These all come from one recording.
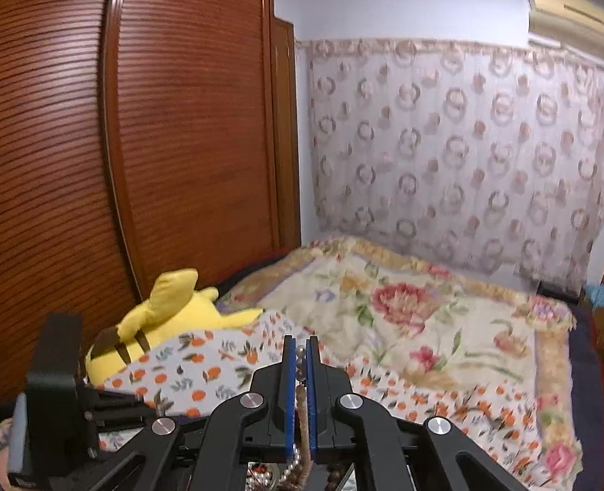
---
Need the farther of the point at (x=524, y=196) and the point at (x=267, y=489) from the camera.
The point at (x=524, y=196).

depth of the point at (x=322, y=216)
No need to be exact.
2.3 m.

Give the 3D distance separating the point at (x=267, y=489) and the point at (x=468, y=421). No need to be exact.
0.5 m.

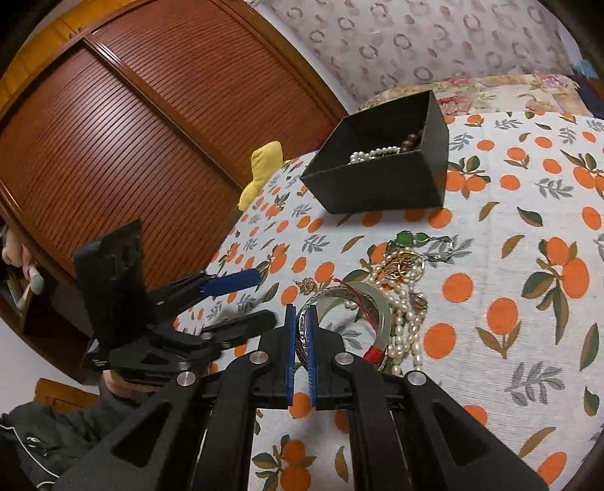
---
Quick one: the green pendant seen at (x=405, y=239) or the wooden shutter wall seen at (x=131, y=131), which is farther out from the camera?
The wooden shutter wall.

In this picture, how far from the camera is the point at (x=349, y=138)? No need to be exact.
0.3 m.

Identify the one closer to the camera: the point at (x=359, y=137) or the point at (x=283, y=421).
The point at (x=283, y=421).

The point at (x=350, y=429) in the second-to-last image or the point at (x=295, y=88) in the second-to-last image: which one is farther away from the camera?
The point at (x=295, y=88) in the second-to-last image.

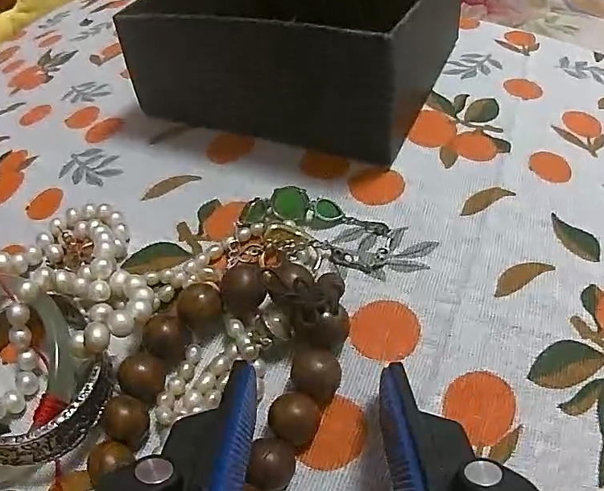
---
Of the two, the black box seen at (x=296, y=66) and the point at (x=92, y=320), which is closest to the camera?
The point at (x=92, y=320).

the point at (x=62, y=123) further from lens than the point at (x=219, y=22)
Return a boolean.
True

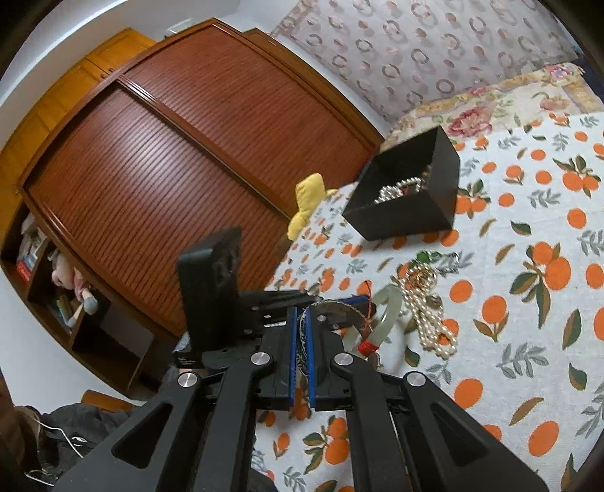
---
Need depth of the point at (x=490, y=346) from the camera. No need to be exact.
0.1 m.

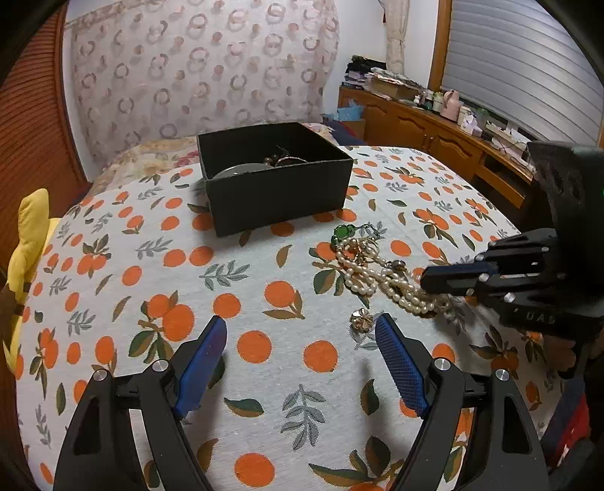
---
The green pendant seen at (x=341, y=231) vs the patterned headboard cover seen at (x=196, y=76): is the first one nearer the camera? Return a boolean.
True

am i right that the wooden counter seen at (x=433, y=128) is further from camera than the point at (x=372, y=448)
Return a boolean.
True

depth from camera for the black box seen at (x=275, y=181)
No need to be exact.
0.2 m.

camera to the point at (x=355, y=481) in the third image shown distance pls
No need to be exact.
0.1 m.

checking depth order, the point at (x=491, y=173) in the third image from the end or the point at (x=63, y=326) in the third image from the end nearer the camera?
The point at (x=63, y=326) in the third image from the end.

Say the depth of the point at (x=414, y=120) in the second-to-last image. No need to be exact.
1.0 m.

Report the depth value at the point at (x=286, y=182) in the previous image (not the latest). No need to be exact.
1.0 m.

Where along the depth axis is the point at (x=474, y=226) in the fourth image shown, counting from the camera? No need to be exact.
0.2 m.

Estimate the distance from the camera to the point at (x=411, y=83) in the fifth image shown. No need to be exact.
1.3 m.

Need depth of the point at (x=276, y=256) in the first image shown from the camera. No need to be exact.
1.3 m.

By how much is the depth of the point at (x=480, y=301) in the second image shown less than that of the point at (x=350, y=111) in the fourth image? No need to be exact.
1.8 m.

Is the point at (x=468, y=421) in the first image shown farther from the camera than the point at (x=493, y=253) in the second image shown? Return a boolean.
True

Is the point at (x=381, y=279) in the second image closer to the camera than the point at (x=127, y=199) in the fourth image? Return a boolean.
True

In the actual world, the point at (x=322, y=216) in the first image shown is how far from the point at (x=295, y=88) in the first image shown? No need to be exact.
1.1 m.

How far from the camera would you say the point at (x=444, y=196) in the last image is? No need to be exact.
0.3 m.

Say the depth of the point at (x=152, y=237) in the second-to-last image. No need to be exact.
0.8 m.

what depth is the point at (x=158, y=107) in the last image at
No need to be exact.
1.3 m.

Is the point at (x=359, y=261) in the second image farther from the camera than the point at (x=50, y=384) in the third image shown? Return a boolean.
True

